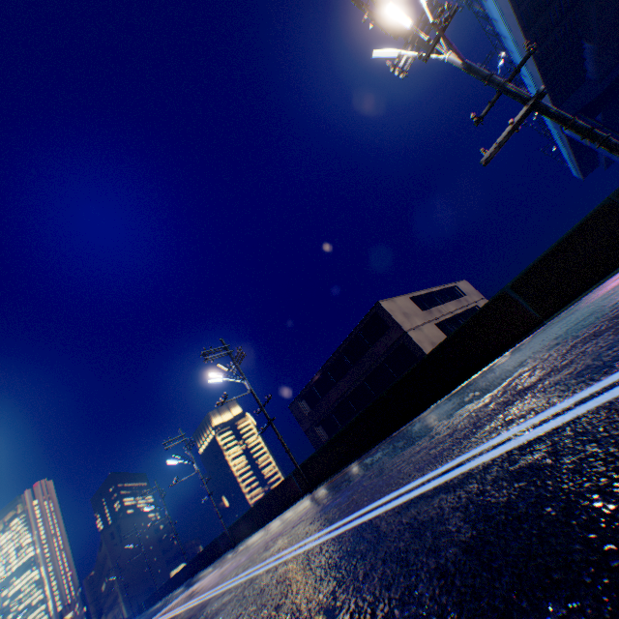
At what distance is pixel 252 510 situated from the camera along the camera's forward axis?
20219mm

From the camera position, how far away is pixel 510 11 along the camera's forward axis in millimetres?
18797

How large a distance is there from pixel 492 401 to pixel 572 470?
2672 mm

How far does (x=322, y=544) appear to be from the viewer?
3.18 meters

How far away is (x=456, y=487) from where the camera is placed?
195 centimetres

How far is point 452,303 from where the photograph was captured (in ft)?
98.1

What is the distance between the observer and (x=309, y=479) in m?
15.7

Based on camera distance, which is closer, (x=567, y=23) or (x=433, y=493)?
(x=433, y=493)

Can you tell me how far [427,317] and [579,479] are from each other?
25458mm

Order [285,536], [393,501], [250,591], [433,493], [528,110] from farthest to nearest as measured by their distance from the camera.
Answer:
[528,110] → [285,536] → [250,591] → [393,501] → [433,493]

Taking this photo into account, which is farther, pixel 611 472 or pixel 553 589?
pixel 611 472

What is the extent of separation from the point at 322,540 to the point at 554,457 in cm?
283

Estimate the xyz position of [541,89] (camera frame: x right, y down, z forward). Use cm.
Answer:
(527, -501, 705)

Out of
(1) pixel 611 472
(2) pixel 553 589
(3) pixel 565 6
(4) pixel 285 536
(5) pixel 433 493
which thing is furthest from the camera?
(3) pixel 565 6

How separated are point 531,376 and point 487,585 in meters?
3.02

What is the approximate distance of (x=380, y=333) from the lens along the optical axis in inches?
952

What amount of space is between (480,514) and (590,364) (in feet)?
5.42

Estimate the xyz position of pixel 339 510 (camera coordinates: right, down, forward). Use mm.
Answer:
(426, 2809, 4332)

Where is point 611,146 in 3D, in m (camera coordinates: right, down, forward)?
(6.34, -3.42, 6.49)

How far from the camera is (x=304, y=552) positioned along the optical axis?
3.44 metres

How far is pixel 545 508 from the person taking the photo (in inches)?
44.4

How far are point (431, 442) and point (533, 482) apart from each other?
2.92 meters

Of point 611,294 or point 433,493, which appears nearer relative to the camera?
point 433,493
